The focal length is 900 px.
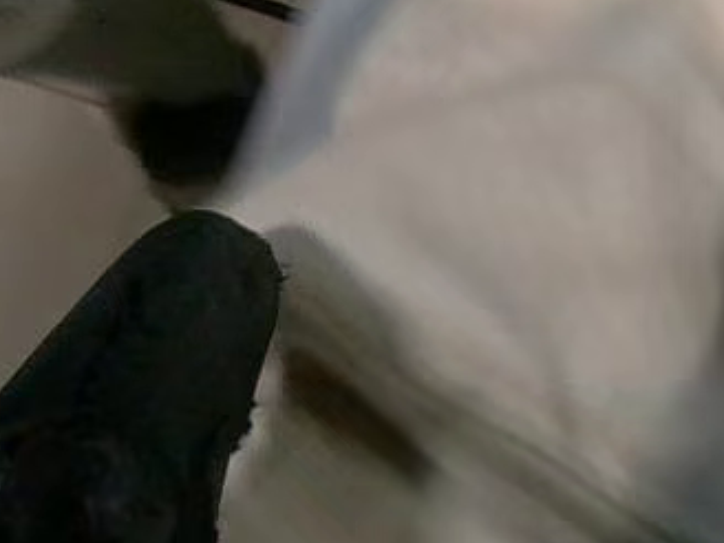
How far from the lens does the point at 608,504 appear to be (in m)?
0.09

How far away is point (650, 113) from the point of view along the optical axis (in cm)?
10.2

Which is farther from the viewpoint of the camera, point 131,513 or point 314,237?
point 314,237

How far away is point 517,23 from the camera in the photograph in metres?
0.11

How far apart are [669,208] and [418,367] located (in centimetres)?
3.4

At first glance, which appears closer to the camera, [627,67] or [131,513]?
[131,513]

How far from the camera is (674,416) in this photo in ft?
0.30

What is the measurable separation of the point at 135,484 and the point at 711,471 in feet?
0.18

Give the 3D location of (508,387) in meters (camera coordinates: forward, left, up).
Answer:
(0.093, -0.015, -0.012)

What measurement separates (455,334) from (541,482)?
0.02m

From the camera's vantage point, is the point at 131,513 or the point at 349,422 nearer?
the point at 131,513

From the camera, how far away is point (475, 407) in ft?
0.31

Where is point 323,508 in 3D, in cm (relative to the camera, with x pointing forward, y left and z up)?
(10.5, 0.4, -2.6)

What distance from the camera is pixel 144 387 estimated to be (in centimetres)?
7.4

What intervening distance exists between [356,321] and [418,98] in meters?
0.03

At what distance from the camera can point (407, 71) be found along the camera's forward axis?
0.11m

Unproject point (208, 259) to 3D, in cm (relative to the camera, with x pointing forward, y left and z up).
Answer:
(9.0, 1.5, 0.1)

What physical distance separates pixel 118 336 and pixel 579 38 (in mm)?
66

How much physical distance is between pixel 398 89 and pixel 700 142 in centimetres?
3.8

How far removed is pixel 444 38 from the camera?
113 millimetres

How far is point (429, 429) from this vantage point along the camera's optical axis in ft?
0.32
